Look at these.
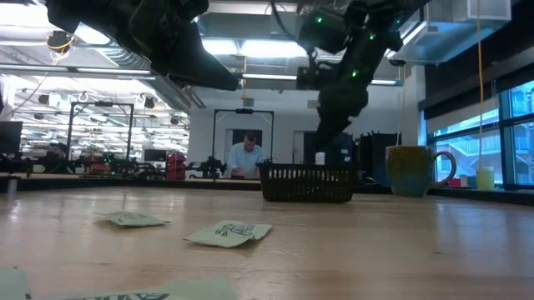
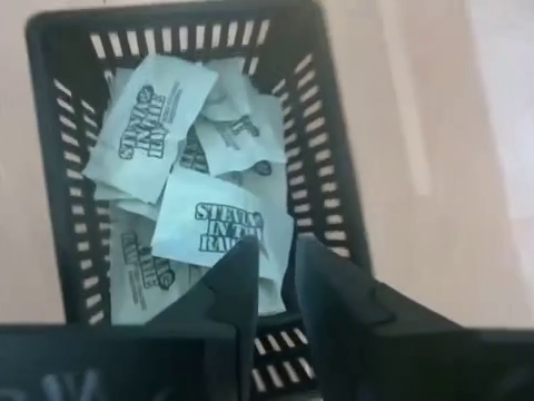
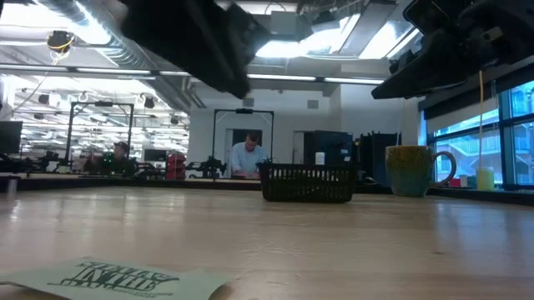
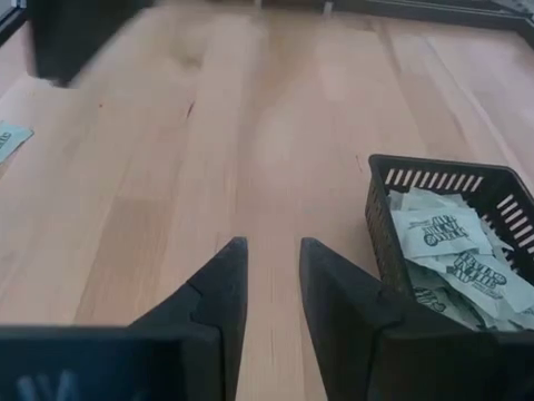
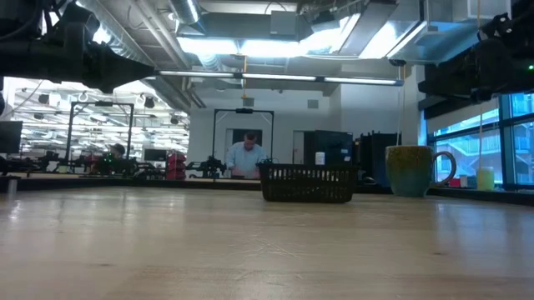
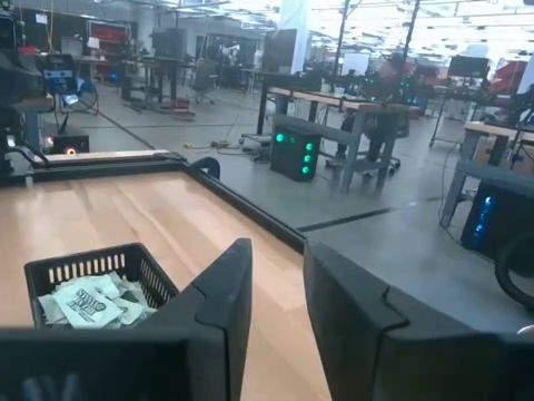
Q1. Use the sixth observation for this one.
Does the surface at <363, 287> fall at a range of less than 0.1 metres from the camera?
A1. Yes.

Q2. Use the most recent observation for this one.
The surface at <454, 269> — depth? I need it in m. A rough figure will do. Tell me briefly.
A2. The surface at <454, 269> sits about 2.29 metres away.

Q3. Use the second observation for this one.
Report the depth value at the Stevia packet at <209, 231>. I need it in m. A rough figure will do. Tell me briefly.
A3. Its depth is about 0.13 metres.

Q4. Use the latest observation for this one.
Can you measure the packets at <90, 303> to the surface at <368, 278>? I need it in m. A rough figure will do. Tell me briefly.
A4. Roughly 0.28 metres in a straight line.

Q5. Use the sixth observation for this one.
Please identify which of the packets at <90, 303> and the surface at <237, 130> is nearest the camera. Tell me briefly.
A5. Pretty sure it's the packets at <90, 303>.

